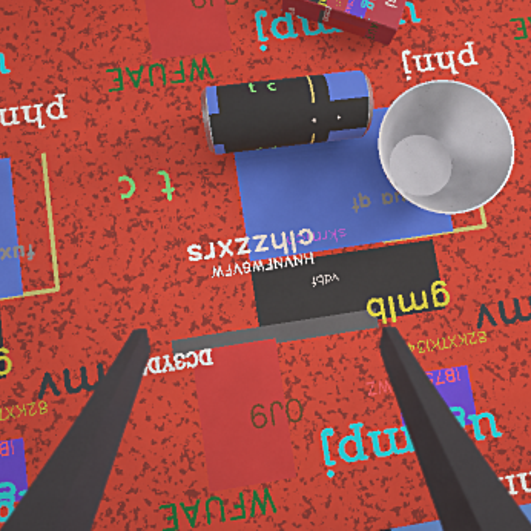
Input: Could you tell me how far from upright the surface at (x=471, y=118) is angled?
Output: Roughly 27°
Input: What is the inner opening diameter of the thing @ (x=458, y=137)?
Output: Roughly 10.4cm
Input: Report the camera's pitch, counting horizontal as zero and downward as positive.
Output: Roughly 86°
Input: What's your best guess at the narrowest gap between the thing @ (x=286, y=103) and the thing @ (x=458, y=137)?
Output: Roughly 1.1cm
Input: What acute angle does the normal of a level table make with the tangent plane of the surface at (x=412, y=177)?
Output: Roughly 90°
